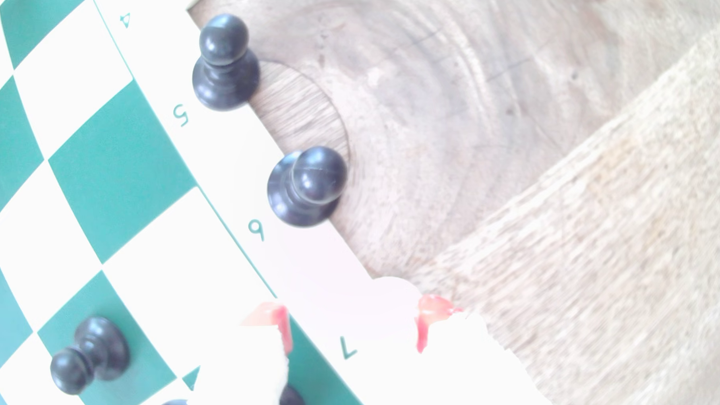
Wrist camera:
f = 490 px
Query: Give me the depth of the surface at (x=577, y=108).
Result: About 0.130m.
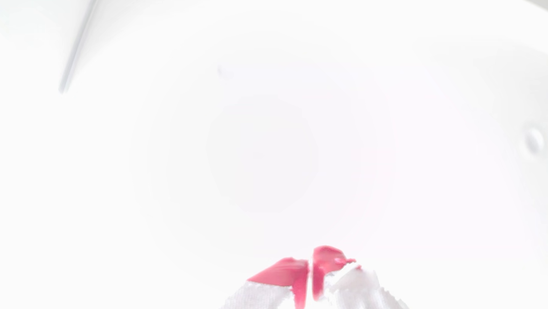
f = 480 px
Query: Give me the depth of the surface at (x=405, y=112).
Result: About 0.218m.
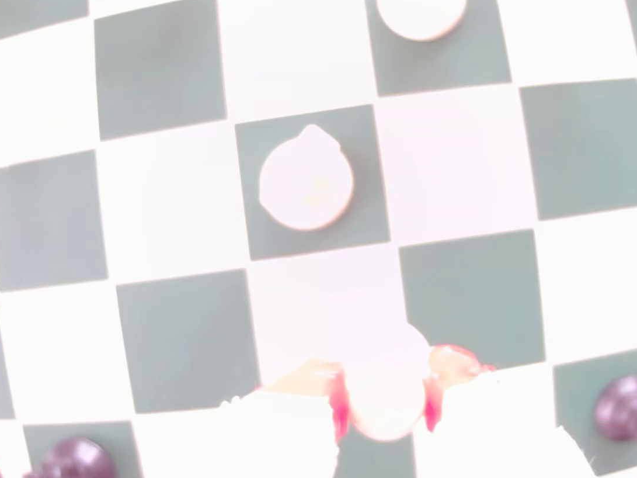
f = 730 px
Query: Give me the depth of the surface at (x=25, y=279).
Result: About 0.181m.
